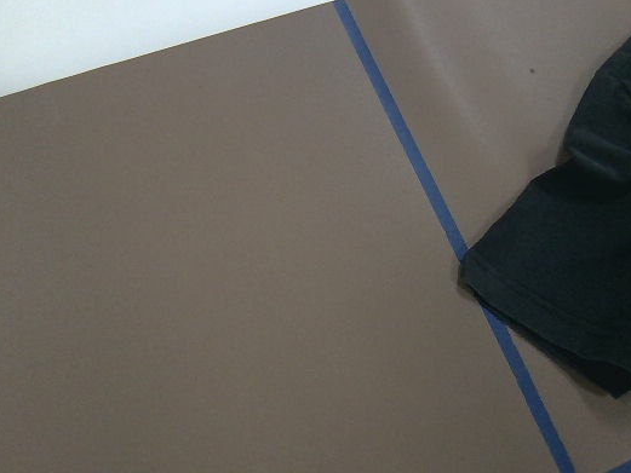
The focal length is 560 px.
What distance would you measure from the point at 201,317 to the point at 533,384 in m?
0.225

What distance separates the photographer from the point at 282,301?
0.384 metres

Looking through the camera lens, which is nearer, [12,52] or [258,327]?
[258,327]

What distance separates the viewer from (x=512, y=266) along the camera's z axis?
0.389m

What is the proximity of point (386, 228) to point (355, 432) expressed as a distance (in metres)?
0.140

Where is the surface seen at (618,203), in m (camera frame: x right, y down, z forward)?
(0.222, -0.024, 0.402)

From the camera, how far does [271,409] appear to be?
0.362m

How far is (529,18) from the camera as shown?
0.458 m

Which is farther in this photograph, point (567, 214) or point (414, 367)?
point (567, 214)

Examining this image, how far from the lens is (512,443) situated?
0.356m

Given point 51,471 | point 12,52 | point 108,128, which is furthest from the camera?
point 12,52

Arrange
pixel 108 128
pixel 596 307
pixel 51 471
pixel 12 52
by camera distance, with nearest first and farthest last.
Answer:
pixel 51 471
pixel 596 307
pixel 108 128
pixel 12 52

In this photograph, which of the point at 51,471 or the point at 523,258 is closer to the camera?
the point at 51,471

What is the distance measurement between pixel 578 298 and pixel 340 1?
29.4 centimetres

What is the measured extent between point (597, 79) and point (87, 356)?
1.391 feet

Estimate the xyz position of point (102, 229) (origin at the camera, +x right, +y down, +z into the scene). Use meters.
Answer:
(-0.147, -0.005, 0.399)

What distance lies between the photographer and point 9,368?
369mm

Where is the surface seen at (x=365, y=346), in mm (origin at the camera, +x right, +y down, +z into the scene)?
(33, 74, 375)

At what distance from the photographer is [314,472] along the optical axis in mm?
351

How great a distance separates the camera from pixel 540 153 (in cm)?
42.1

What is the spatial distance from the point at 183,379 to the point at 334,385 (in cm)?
9.8

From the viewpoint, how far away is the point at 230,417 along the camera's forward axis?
1.183 ft

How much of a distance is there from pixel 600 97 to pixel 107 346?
0.403 meters
